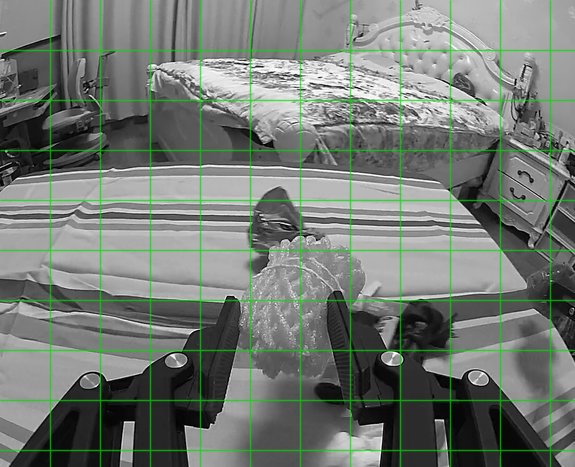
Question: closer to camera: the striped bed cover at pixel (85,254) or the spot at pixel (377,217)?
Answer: the striped bed cover at pixel (85,254)

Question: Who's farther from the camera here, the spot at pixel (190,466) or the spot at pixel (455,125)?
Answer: the spot at pixel (455,125)

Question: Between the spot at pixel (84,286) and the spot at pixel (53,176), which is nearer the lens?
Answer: the spot at pixel (84,286)

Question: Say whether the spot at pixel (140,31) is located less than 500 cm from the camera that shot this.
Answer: yes

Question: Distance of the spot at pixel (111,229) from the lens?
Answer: 27.8 cm

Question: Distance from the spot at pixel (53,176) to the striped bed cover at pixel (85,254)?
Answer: 25.4 cm

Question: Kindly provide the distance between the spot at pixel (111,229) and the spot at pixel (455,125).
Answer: 129.4 cm

